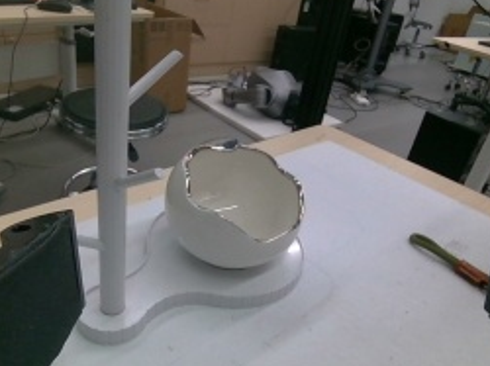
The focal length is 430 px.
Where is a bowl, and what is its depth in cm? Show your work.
Position in the image: (238, 206)
Edges: (167, 207), (302, 207)
Size in pixels = 302 − 167 = 135 px
True size ≈ 13.1 cm
Depth = focal length × true size / size in pixels = 430 × 13.1 / 135 = 41.7 cm
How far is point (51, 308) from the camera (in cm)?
7.5
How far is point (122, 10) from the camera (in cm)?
23.8
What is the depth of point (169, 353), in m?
0.344
